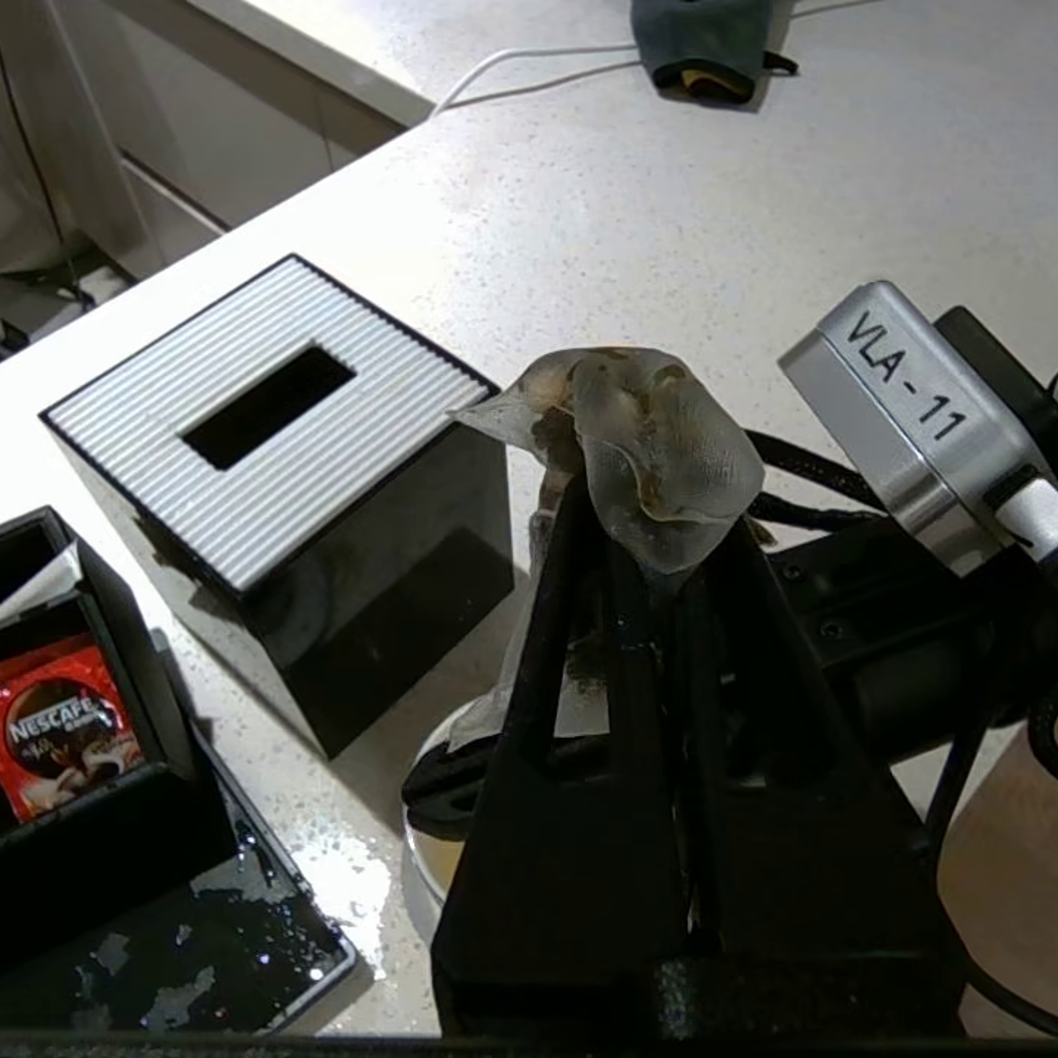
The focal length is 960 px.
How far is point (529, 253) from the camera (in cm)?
66.8
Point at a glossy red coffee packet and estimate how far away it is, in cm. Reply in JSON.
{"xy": [37, 707], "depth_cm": 39.5}
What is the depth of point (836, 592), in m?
0.224
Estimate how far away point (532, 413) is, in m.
0.117
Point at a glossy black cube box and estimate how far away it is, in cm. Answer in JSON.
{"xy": [291, 482], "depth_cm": 36.0}
